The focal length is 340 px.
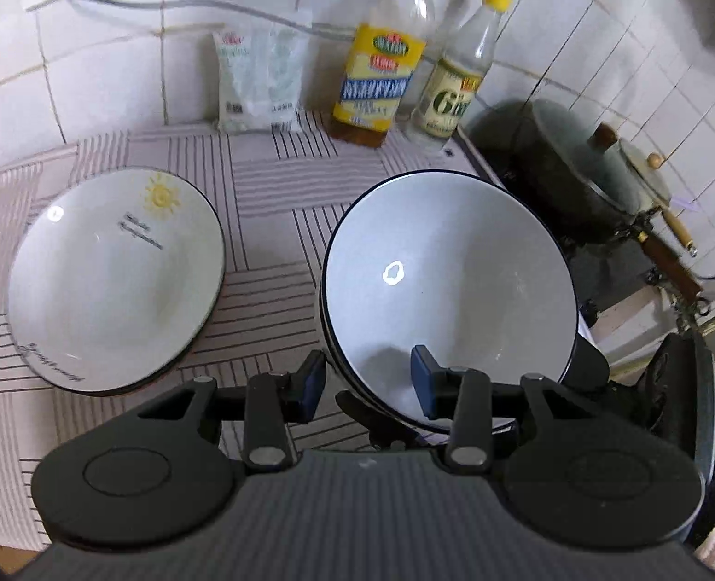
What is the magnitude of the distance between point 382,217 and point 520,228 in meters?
0.070

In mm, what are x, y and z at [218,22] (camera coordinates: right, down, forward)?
(-153, -290, 265)

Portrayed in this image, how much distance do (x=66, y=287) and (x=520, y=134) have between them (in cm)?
63.8

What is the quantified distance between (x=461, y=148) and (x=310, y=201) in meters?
0.284

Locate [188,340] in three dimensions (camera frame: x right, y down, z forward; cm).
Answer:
(-11.3, 3.4, 20.7)

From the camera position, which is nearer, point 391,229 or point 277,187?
point 391,229

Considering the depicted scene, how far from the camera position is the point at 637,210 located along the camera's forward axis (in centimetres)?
40.2

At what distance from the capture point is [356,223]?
143mm

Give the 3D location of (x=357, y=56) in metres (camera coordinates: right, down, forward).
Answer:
(-0.001, -0.253, 0.309)

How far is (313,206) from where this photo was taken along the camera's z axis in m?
0.349

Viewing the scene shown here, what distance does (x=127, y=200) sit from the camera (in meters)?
0.259

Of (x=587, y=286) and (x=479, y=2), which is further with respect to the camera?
(x=587, y=286)

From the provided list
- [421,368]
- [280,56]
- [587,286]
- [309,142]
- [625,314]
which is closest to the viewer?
[421,368]

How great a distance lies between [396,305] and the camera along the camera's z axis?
164 mm

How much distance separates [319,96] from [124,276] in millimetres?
335

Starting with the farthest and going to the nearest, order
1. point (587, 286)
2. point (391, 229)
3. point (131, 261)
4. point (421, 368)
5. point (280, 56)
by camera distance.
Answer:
point (587, 286) > point (280, 56) > point (131, 261) > point (391, 229) > point (421, 368)

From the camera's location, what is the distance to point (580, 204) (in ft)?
1.340

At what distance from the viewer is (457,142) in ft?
1.614

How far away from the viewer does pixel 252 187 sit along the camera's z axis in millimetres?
340

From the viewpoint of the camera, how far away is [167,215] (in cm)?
26.7

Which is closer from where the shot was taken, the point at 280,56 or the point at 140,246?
the point at 140,246

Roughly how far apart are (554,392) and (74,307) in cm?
32.7

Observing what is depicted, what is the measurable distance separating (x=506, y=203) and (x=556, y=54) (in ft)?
1.774
